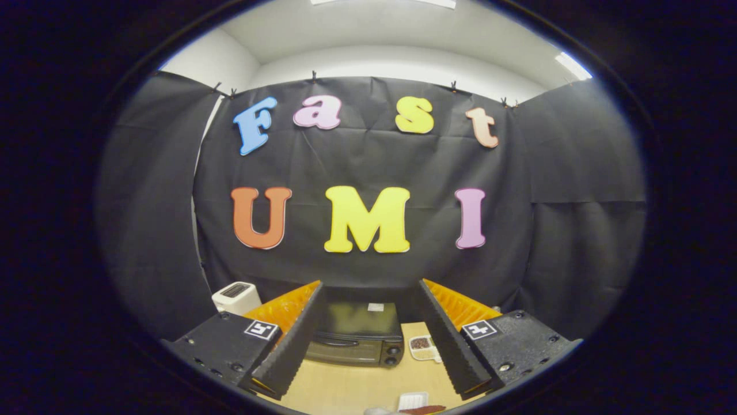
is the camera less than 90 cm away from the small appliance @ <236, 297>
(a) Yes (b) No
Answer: a
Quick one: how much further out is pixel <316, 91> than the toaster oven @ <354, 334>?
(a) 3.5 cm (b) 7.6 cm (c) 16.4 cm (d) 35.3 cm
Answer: d
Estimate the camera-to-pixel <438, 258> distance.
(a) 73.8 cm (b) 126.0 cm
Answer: a
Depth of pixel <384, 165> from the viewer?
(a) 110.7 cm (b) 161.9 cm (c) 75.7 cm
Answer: c
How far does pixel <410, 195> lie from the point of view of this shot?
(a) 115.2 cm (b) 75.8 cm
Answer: b
